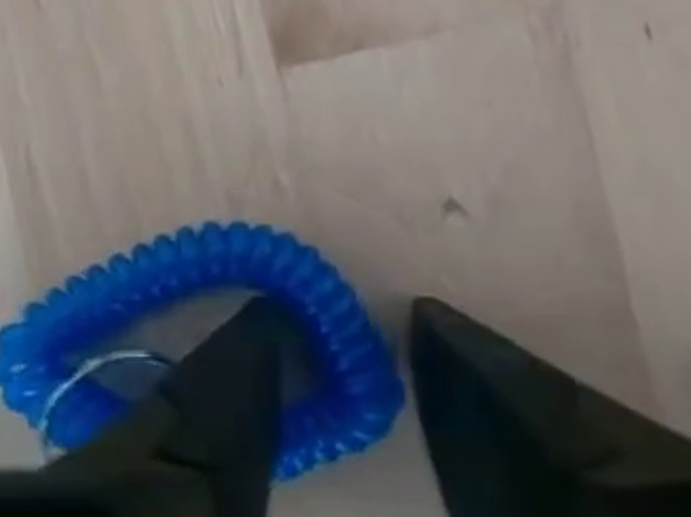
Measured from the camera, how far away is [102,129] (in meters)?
0.100

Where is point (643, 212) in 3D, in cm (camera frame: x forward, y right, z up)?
(10.8, 4.5, 0.7)

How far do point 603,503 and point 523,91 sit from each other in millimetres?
65

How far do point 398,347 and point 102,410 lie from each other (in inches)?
1.73

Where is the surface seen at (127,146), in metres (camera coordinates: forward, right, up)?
(0.101, -0.033, 0.017)

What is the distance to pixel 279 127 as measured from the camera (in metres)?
0.102

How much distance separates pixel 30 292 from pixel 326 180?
48 millimetres

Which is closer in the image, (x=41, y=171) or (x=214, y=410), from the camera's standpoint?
(x=214, y=410)

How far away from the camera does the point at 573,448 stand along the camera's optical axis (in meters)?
0.066

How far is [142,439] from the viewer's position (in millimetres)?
62

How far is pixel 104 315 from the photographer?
0.308 ft

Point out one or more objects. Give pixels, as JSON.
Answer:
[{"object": "blue coiled keyring", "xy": [187, 292]}]

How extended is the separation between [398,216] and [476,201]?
0.48 inches

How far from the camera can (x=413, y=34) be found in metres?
0.103

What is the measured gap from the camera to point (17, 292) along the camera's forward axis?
3.95 inches

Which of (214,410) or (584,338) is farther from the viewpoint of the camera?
(584,338)

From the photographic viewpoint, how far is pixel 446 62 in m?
0.104
